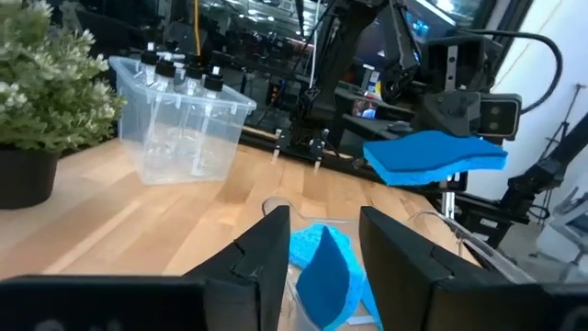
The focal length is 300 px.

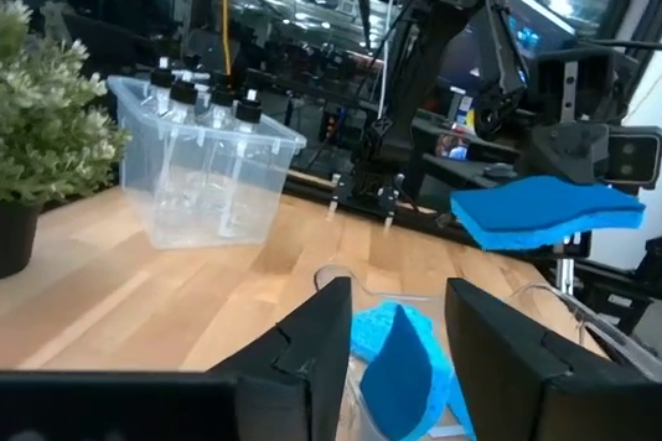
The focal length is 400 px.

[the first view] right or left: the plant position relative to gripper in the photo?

Left

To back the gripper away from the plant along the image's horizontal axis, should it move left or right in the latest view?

Right

